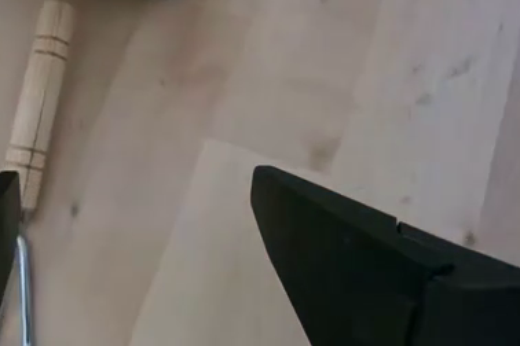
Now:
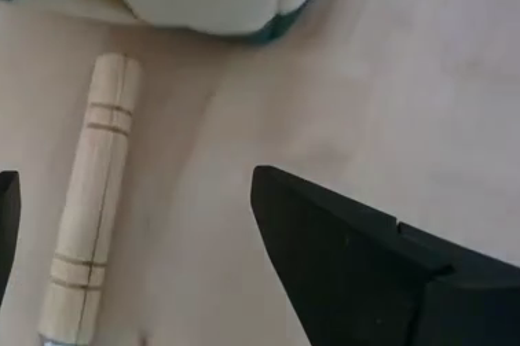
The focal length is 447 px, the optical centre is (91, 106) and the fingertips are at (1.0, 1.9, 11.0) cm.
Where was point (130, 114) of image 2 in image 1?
[66, 44]
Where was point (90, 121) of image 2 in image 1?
[35, 49]
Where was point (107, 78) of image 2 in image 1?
[48, 16]
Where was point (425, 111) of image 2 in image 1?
[288, 40]
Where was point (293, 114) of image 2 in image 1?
[193, 44]
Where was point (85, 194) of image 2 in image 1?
[31, 102]
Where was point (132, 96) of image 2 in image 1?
[68, 30]
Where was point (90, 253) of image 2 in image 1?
[32, 142]
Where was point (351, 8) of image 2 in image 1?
out of view
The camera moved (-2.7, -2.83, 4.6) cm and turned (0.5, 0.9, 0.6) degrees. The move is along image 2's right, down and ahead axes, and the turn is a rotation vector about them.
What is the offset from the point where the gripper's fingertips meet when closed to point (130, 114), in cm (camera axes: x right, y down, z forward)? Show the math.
Same point in image 1: (66, 44)
Lens distortion: small
Without the rotation = (66, 44) rotated by (-0.5, -0.9, -0.6) degrees = (58, 48)
Disparity in x = 58 − 130 = -72 px
Pixels from centre = 58 − 91 = -33 px
Depth = (focal length × move right − pixels from centre × move ahead) / disparity = (447 × (-2.7) − (-33) × 4.6) / (-72) = (-1206.9 − (-151.8)) / (-72) = -1055.1 / (-72) = 14.7 cm
Right of the camera = (x − centre x) × depth / focal length = (130 − 91) × 14.7 / 447 = 1.3 cm
Down from the camera = (y − centre y) × depth / focal length = (114 − 106) × 14.7 / 447 = 0.3 cm
From the fingertips = (right, down, depth) − fingertips = (1.3, 0.3, 14.7) − (1.0, 1.9, 11.0) = (0.3, -1.6, 3.7) cm
If I closed now, would that point be between the fingertips? no
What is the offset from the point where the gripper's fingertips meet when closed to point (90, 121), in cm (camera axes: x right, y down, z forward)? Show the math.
Same point in image 1: (35, 49)
Lens distortion: small
Without the rotation = (35, 49) rotated by (-0.5, -0.9, -0.6) degrees = (27, 53)
Disparity in y = 53 − 121 = -68 px
Pixels from centre = 53 − 106 = -53 px
Depth = (focal length × move down − pixels from centre × move ahead) / disparity = (447 × (-2.83) − (-53) × 4.6) / (-68) = (-1265.01 − (-243.8)) / (-68) = -1021.21 / (-68) = 15.0 cm
Right of the camera = (x − centre x) × depth / focal length = (90 − 91) × 15.0 / 447 = 0.0 cm
Down from the camera = (y − centre y) × depth / focal length = (121 − 106) × 15.0 / 447 = 0.5 cm
From the fingertips = (right, down, depth) − fingertips = (0.0, 0.5, 15.0) − (1.0, 1.9, 11.0) = (-1.0, -1.4, 4.0) cm
If I closed now, would that point be between the fingertips? no
